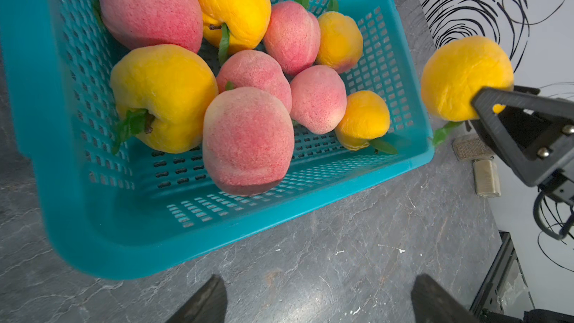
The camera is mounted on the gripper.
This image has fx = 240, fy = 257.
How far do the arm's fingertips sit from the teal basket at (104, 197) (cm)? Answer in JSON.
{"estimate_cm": 13}
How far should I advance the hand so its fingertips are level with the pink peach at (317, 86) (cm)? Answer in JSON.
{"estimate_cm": 20}
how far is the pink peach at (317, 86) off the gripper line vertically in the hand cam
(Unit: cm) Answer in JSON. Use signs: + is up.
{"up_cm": 3}
